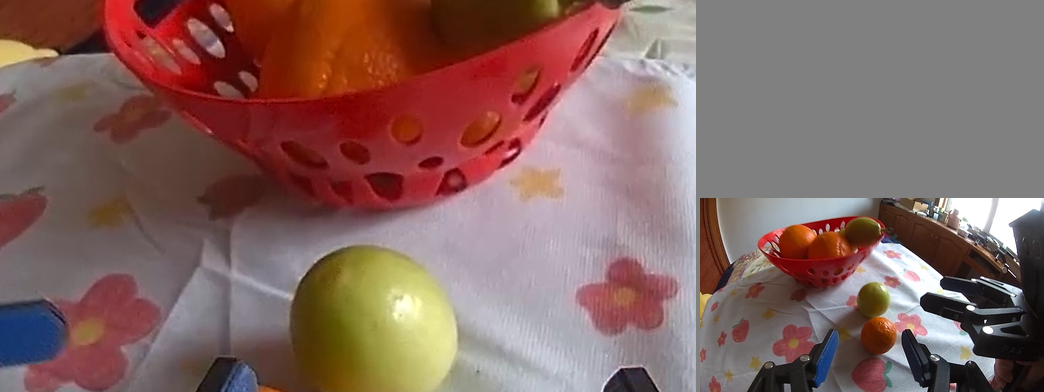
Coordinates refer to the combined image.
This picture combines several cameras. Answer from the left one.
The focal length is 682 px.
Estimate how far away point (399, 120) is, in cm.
21.4
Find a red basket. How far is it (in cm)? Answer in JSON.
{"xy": [446, 116], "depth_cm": 21.8}
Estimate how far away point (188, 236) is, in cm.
29.7
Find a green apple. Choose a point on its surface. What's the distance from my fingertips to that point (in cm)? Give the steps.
Where the fingertips would meet: at (438, 381), depth ≈ 12.9 cm
Green apple: at (375, 330), depth ≈ 18.5 cm
Forward = object depth − fingertip depth = 18.5 − 12.9 = 5.6 cm
Right of the fingertips ≈ -1.7 cm
Down from the fingertips ≈ 0.1 cm
Distance = √(forward² + right² + down²) = √(5.6² + (-1.7)² + 0.1²) = 5.9 cm
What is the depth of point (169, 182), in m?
0.33
